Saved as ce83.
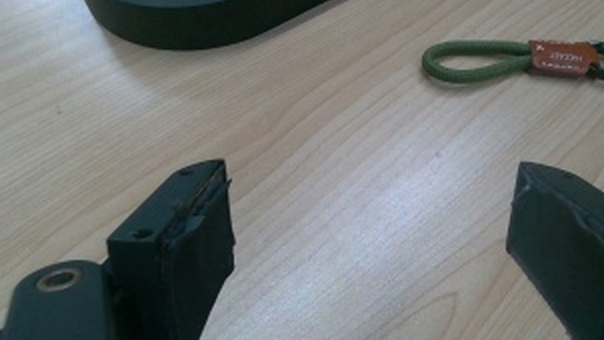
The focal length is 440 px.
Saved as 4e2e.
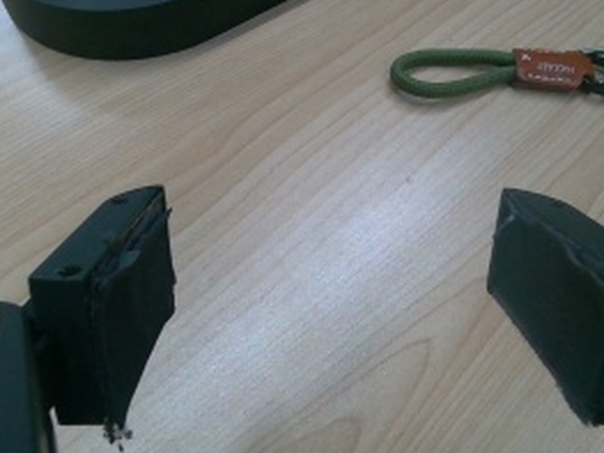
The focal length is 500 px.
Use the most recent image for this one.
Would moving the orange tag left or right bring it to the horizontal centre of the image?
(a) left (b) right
a
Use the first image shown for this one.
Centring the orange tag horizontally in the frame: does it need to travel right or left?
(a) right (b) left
b
